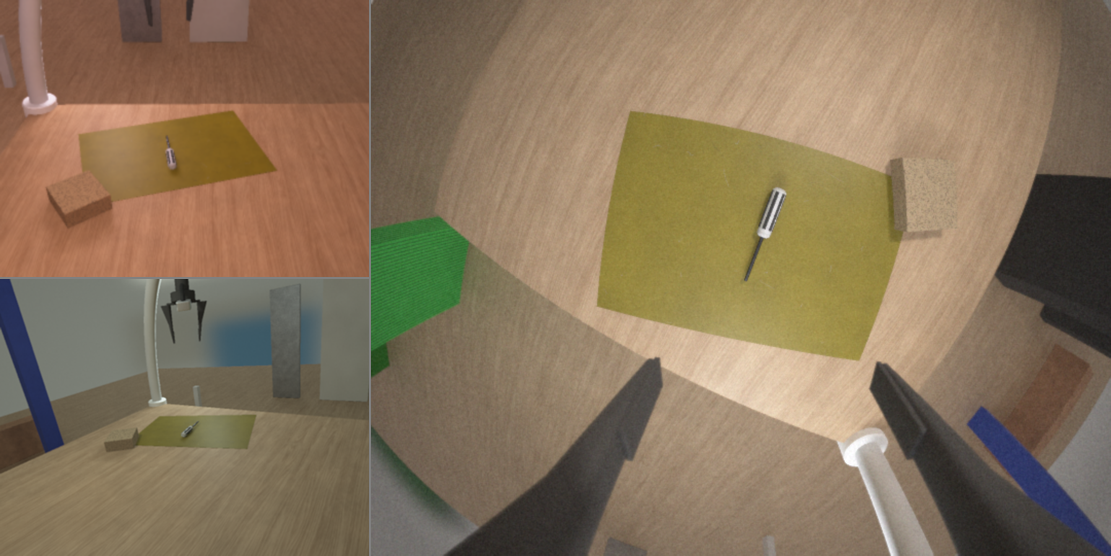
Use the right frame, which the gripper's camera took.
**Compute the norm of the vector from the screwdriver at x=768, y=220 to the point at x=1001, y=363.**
about 1.735 m

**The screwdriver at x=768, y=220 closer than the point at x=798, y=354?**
yes

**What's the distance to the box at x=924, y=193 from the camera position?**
about 0.341 m

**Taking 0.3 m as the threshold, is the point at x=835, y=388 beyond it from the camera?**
yes

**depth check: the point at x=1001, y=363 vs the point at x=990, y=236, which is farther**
the point at x=1001, y=363

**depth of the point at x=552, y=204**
about 0.369 m

